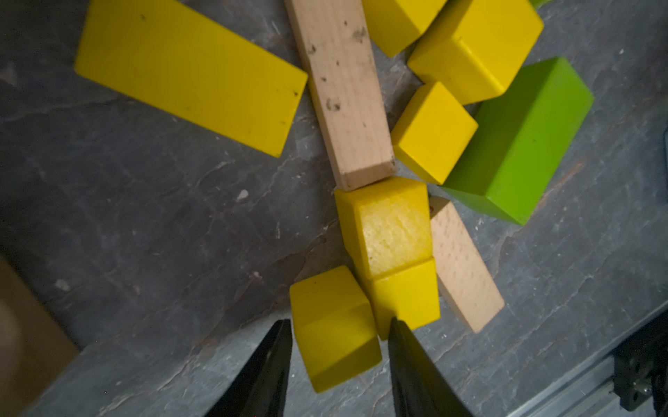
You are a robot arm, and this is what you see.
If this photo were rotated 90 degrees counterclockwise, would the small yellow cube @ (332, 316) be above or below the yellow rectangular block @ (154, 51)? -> Above.
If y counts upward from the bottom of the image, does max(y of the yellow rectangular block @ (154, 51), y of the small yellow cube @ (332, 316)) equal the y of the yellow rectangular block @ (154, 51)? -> Yes.
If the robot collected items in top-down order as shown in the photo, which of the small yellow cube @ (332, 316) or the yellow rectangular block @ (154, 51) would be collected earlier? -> The yellow rectangular block.
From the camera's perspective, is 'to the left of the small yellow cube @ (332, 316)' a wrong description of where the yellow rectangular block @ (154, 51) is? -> No.
